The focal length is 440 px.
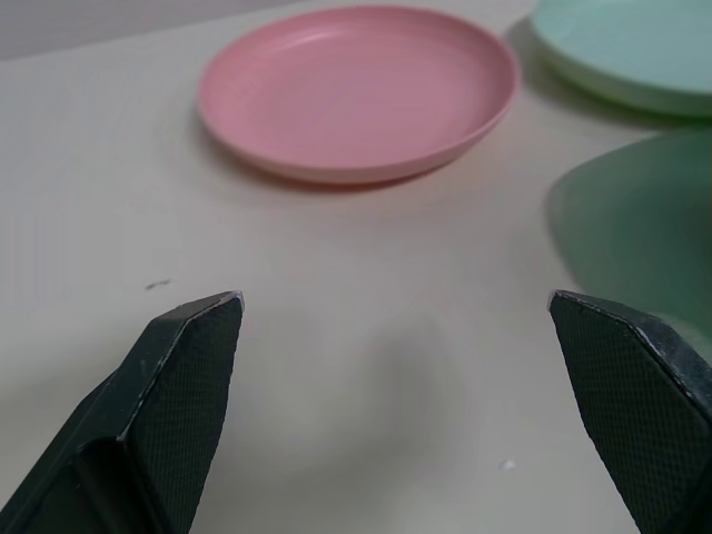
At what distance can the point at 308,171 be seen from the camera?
22.4 centimetres

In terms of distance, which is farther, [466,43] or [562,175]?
[466,43]

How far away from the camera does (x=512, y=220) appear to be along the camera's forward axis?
0.210 meters

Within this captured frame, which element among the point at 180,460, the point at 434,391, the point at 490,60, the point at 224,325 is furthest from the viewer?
the point at 490,60

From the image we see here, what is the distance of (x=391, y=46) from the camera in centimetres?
32.4

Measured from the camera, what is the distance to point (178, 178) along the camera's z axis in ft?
0.781

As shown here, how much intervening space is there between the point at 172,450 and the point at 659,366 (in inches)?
2.94

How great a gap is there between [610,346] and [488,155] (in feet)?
0.609

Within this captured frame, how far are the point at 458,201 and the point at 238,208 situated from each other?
0.111 meters

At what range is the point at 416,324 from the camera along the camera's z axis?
0.168 m

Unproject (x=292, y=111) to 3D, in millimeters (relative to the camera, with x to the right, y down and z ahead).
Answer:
(-40, -99, 276)

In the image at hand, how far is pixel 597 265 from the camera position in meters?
0.188

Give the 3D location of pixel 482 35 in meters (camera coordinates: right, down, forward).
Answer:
(0.084, -0.156, 0.290)

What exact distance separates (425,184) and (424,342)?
3.92 inches

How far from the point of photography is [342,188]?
9.09 inches

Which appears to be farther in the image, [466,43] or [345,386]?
[466,43]

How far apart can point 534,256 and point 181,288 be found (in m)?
0.154

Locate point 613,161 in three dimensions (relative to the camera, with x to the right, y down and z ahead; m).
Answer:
(0.138, -0.058, 0.233)

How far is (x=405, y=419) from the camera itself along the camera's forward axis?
139mm

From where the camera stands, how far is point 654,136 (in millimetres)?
246

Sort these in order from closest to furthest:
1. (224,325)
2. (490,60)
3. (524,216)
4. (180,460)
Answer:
(180,460), (224,325), (524,216), (490,60)

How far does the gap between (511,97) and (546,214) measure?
7.5 cm

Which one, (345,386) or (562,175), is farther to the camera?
(562,175)
